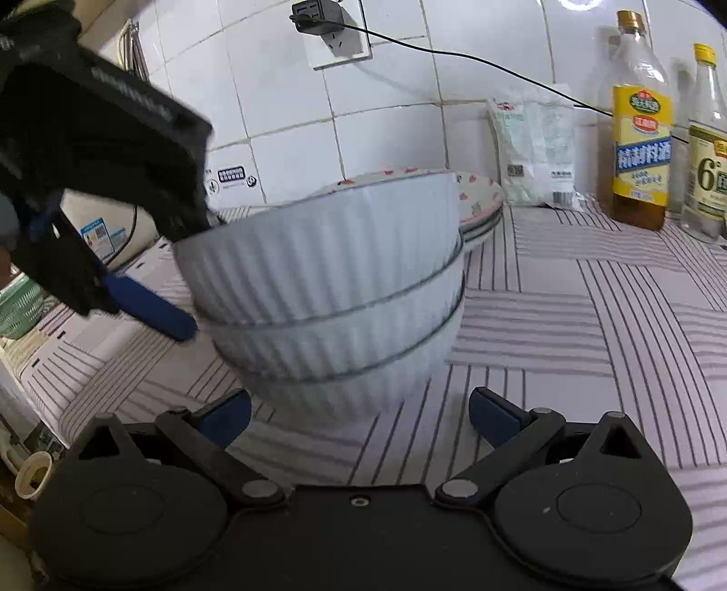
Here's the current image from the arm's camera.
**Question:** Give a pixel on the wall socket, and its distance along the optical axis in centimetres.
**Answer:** 336,32, 34 centimeters

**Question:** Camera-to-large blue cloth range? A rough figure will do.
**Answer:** I can't see the large blue cloth here.

